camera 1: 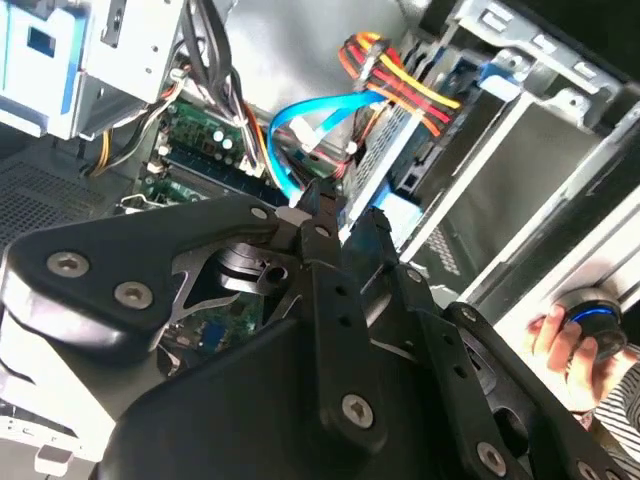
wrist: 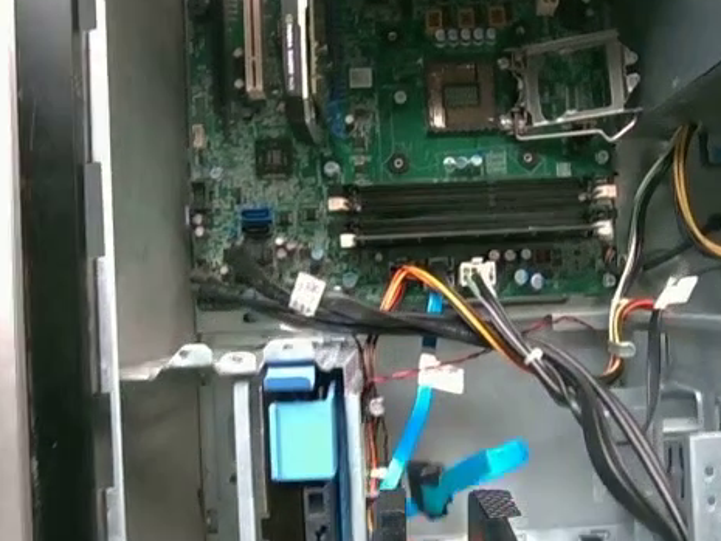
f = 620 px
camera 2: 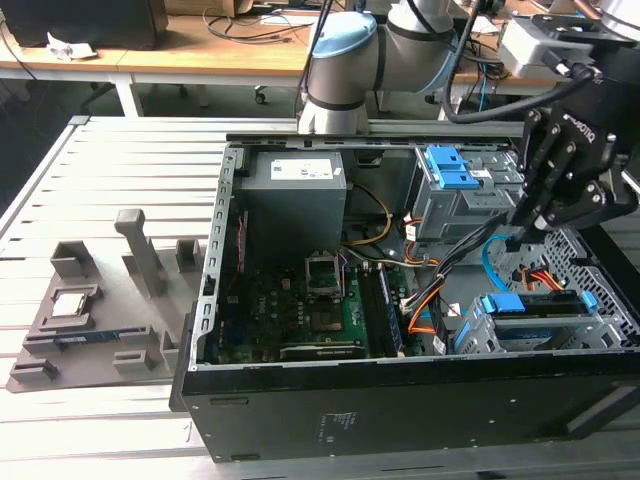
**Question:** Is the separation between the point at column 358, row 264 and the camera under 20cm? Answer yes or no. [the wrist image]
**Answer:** no

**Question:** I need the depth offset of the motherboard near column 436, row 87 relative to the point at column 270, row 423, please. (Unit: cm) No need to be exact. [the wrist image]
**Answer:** ~14cm

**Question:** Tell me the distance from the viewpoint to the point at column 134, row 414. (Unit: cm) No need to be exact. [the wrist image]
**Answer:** ~28cm

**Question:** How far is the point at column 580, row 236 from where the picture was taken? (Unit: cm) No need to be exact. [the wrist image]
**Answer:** ~35cm

